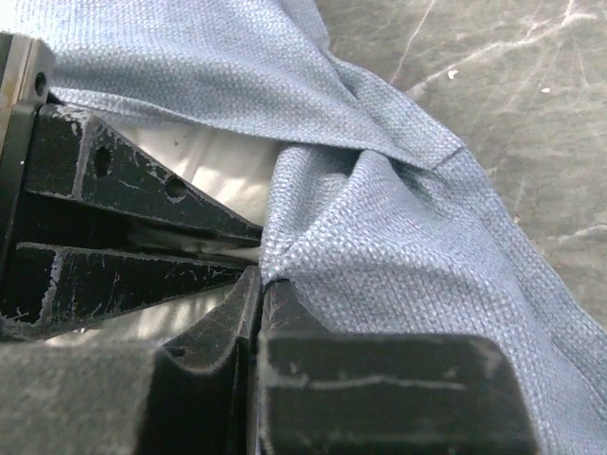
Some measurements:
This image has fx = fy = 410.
Input: Which is closest to the camera between pixel column 413, row 301 and pixel column 577, row 217?
Output: pixel column 413, row 301
Input: Tell me the distance between pixel column 119, row 141 and pixel column 520, row 76. Answer in cm. Just the number.
Output: 35.4
Input: Judge whether pixel column 258, row 121 lies more than 10 cm away from the camera.
Output: Yes.
Input: Could you work out the distance between pixel column 119, row 242 and pixel column 258, row 121 in cm? Just the number.
Output: 8.3
